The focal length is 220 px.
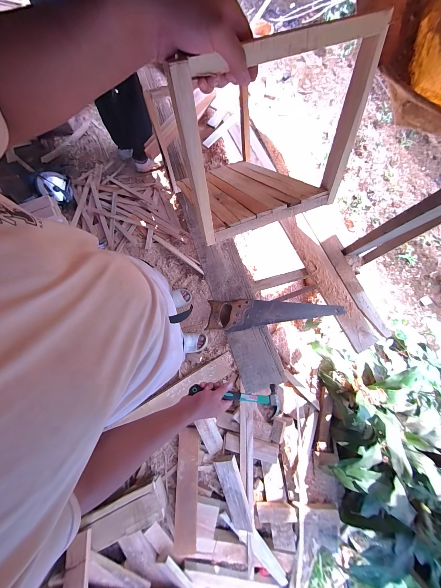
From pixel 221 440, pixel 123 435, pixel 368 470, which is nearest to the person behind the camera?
pixel 123 435

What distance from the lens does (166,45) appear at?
25.2 cm

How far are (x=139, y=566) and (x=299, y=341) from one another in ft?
4.725

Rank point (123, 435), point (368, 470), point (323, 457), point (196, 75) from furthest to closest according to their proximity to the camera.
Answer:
point (323, 457)
point (368, 470)
point (123, 435)
point (196, 75)

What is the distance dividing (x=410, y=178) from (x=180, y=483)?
3.073 metres

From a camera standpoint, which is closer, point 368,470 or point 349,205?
point 368,470

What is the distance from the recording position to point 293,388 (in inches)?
49.02

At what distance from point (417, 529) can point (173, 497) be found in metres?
1.155

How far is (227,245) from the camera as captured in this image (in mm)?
842

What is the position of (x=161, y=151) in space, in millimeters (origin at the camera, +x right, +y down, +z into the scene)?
(-210, -510, 772)

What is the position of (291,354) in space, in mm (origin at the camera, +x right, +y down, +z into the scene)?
(401, 341, 1224)

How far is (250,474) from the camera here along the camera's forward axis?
46.81 inches

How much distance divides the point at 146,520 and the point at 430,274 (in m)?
2.772

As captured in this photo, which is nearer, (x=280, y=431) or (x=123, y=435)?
(x=123, y=435)

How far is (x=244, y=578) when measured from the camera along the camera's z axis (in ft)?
4.151

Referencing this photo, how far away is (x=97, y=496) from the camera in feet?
1.230

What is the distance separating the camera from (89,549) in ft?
3.437

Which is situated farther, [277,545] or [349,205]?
[349,205]

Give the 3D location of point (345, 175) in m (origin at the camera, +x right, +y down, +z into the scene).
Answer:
(1.232, -1.161, 2.123)

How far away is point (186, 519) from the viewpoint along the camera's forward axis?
1157mm

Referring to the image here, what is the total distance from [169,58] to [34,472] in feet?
1.487

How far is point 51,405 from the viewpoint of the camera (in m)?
0.195

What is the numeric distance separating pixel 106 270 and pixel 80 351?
0.425ft
